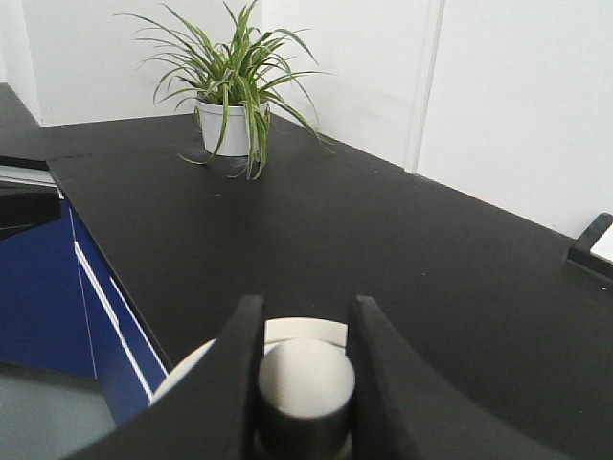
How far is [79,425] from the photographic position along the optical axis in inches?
51.91

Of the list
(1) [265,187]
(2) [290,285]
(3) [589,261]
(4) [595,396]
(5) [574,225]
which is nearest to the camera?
(4) [595,396]

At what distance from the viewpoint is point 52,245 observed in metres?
1.16

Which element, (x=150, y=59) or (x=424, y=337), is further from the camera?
(x=150, y=59)

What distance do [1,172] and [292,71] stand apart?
83.2cm

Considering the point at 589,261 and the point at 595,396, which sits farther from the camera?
the point at 589,261

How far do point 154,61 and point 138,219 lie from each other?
72.8 centimetres

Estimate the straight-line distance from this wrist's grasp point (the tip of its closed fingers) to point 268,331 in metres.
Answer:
0.03

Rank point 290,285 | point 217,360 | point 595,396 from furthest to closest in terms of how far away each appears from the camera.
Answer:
point 290,285, point 595,396, point 217,360

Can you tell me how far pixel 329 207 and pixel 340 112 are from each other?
48.6 centimetres

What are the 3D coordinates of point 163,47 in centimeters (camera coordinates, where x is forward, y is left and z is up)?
(138.6, 41.8, 48.0)

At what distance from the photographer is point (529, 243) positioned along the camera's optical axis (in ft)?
2.80

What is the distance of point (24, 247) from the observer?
46.24 inches

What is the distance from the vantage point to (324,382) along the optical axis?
109mm

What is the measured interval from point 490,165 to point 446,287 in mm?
397

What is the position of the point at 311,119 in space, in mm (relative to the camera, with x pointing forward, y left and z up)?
(1450, -14, 286)

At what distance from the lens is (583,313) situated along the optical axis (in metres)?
0.67

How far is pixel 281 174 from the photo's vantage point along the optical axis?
1080 millimetres

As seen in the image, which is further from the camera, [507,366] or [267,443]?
[507,366]

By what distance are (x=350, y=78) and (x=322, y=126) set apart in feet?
0.62

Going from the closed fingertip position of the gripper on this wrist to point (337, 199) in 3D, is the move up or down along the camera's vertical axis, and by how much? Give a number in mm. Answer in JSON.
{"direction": "up", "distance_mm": 56}

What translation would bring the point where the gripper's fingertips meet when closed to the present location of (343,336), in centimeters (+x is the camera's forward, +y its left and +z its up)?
(2.3, -1.1, -0.8)

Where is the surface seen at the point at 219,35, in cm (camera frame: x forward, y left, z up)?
(148.9, 27.3, 55.2)

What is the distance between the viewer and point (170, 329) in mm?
580

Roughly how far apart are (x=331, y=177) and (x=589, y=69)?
0.53 meters

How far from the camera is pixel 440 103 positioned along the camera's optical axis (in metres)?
1.06

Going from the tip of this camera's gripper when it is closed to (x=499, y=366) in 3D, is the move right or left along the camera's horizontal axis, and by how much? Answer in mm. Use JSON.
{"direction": "right", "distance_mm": 226}
